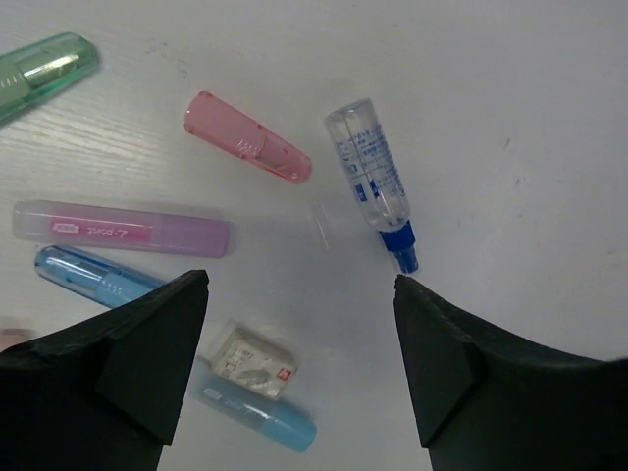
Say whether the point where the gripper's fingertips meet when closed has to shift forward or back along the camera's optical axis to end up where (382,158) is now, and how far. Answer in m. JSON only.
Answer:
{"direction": "forward", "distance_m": 0.105}

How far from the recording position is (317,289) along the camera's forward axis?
28.9 centimetres

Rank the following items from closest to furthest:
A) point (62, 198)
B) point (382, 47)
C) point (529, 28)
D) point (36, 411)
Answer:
1. point (36, 411)
2. point (62, 198)
3. point (382, 47)
4. point (529, 28)

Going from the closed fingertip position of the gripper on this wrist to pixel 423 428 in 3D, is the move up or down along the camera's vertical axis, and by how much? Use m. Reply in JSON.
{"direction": "down", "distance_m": 0.037}

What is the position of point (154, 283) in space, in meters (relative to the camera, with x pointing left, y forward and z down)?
(0.101, 0.244, 0.028)

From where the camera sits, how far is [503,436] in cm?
6.5

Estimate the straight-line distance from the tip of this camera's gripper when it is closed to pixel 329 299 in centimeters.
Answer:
14.8

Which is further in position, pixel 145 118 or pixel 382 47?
pixel 382 47

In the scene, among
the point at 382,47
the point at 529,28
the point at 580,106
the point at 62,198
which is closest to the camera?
the point at 62,198

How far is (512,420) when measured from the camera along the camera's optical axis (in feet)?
0.20

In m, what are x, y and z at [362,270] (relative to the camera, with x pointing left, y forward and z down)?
(-0.037, 0.297, 0.024)

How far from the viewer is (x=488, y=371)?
6.8 cm

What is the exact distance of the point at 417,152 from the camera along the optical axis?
0.29 metres

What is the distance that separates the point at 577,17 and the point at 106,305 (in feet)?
1.38

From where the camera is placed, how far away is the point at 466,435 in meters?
0.08

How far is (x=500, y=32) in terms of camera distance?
29.6 cm

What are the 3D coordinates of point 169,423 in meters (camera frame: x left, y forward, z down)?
(0.043, 0.114, 0.055)

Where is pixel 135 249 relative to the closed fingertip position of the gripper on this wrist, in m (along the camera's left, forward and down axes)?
(0.103, 0.085, -0.010)

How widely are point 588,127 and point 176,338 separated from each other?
387 millimetres

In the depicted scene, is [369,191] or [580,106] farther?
[580,106]

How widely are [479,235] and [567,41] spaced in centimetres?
17.7

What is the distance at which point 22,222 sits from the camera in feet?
0.72

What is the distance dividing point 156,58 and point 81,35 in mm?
39

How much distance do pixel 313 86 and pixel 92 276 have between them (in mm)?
184

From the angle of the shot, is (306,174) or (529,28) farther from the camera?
(529,28)

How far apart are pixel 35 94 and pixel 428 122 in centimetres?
25.3

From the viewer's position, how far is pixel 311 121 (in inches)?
10.38
